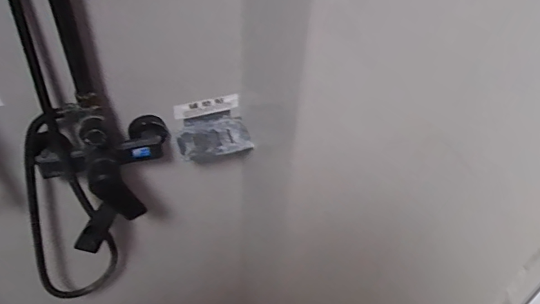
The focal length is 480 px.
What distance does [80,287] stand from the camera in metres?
0.907

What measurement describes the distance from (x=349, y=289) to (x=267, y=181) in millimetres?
437

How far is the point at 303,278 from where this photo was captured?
44.81 inches

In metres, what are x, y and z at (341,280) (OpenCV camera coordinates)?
(0.177, 0.317, 1.172)

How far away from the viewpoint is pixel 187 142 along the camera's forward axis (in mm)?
751

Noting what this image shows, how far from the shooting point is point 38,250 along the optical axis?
2.773 feet

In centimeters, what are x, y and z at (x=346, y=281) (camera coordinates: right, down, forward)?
(18.8, 32.0, 117.1)

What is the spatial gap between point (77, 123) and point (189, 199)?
293mm

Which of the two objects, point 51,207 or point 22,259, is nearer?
point 51,207

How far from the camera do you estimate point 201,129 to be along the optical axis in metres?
0.777

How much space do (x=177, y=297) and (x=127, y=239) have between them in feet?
0.768

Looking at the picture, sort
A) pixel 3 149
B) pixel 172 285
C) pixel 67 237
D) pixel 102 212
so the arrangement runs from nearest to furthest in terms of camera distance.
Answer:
pixel 3 149 → pixel 102 212 → pixel 67 237 → pixel 172 285

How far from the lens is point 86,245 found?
724mm

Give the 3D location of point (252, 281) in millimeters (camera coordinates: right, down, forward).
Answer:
(-40, 301, 1107)

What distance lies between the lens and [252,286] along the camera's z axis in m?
1.120

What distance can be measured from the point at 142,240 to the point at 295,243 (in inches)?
13.34

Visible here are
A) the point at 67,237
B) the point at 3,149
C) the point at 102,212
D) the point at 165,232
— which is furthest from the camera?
the point at 165,232

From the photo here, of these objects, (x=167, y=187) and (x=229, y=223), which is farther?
(x=229, y=223)

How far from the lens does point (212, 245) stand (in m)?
1.001

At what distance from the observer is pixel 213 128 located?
784mm

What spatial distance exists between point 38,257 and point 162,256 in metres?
0.234

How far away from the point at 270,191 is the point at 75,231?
0.365 metres

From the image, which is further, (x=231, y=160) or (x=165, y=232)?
(x=165, y=232)
